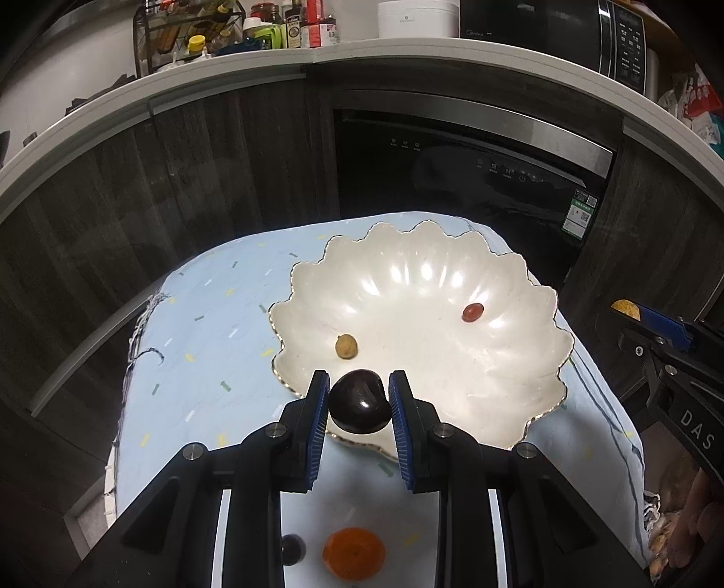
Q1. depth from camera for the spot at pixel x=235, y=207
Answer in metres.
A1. 0.545 metres

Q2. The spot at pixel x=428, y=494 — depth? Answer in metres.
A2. 0.187 metres

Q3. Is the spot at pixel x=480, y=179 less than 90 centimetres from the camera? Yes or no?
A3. yes

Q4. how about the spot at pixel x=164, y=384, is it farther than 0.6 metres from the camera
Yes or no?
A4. no

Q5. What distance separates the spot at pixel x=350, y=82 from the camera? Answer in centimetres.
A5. 46.8 centimetres

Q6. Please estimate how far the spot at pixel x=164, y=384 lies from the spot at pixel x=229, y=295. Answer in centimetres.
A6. 15.3 centimetres

